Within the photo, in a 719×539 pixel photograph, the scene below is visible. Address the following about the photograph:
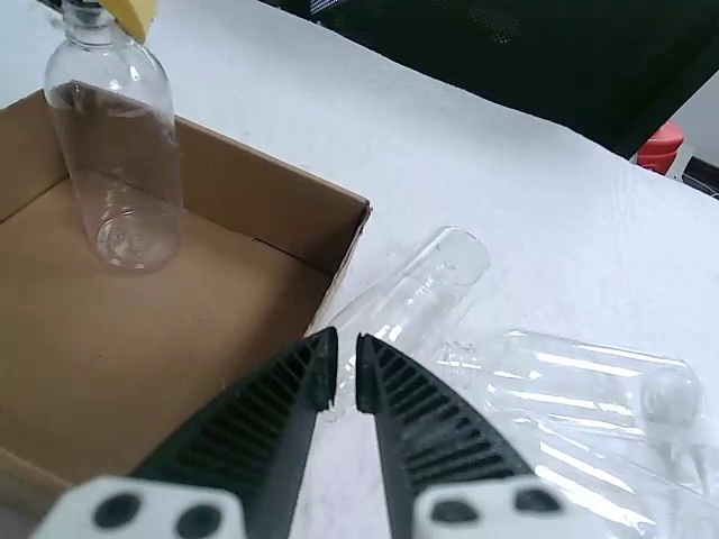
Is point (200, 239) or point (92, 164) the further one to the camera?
point (200, 239)

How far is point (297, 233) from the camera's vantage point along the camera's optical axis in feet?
0.80

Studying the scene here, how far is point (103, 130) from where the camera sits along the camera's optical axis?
0.580 feet

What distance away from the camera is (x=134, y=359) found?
0.661 feet

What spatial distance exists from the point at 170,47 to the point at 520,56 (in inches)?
12.09

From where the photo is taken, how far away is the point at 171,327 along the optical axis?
8.43 inches

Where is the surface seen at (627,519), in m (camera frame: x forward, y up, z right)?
(0.214, -0.105, 0.109)

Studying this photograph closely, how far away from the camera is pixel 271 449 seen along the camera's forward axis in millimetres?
93

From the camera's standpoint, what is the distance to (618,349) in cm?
27.6

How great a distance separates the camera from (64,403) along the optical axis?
7.25 inches

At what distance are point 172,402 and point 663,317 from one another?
0.898 ft

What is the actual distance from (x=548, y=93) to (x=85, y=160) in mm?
428

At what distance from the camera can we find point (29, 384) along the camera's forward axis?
185 millimetres

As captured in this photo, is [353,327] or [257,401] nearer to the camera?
[257,401]

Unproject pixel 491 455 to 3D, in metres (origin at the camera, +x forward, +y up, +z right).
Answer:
(0.087, -0.032, 0.021)

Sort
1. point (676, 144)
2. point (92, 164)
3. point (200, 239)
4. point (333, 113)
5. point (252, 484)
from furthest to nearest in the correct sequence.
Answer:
point (676, 144) > point (333, 113) > point (200, 239) > point (92, 164) > point (252, 484)

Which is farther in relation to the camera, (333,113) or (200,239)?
(333,113)

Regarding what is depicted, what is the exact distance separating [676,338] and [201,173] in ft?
0.90

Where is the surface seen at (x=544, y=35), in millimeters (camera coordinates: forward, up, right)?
(451, 208, 155)

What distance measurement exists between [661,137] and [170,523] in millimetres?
1314

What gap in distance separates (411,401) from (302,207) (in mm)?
143

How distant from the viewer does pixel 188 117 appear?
31.0 cm

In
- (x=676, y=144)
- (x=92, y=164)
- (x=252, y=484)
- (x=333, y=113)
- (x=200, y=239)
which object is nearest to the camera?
(x=252, y=484)
